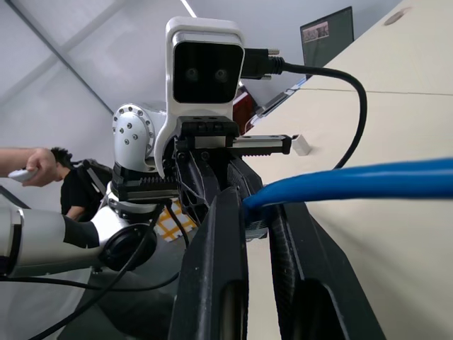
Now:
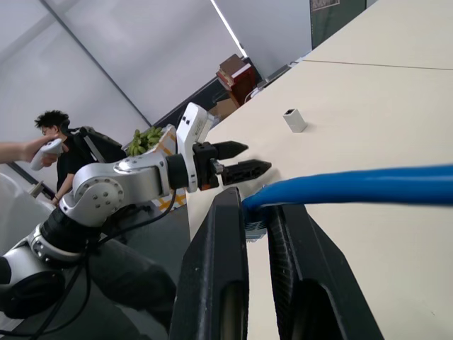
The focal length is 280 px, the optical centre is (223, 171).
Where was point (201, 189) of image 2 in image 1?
hidden
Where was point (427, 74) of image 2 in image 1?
[418, 99]
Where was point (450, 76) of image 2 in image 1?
[438, 100]
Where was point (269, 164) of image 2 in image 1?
hidden
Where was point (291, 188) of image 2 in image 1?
on the gripper
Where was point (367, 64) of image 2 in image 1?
hidden
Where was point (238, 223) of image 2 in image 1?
on the gripper
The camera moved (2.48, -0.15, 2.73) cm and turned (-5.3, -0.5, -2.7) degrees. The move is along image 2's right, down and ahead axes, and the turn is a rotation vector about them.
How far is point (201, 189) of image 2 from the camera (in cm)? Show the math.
Same point in image 1: hidden, so can't triangulate
Estimated depth ≈ 38.6 cm
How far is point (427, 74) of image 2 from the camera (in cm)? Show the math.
Same point in image 1: (418, 99)
Lens distortion: too large to triangulate
Estimated depth ≈ 33.6 cm
